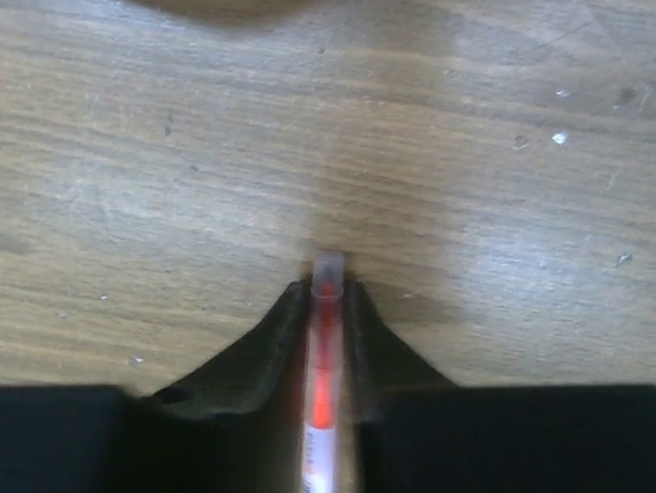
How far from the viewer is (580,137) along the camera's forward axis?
0.130 meters

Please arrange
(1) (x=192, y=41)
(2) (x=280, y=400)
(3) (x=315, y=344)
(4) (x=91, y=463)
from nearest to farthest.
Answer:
(4) (x=91, y=463) < (2) (x=280, y=400) < (1) (x=192, y=41) < (3) (x=315, y=344)

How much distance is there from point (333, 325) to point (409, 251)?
30mm

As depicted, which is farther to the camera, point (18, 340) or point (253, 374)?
point (18, 340)

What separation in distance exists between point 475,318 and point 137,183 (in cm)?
10.2

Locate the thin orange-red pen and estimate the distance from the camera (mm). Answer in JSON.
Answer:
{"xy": [319, 398], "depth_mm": 161}

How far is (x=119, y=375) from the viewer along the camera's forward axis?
0.570ft

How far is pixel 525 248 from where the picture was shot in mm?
142

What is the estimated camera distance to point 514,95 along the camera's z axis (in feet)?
0.419

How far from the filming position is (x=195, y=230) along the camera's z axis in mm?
152

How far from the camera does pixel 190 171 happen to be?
14.5cm

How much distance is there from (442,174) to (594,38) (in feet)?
0.157

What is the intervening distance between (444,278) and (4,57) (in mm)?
132

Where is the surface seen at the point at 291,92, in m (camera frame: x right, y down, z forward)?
(-0.009, -0.039, 0.134)

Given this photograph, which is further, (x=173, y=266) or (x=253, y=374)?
(x=173, y=266)

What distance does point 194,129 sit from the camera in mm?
141

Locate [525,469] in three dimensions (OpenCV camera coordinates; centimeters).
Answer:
(1.1, 1.3, 3.0)

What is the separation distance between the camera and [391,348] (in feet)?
0.311
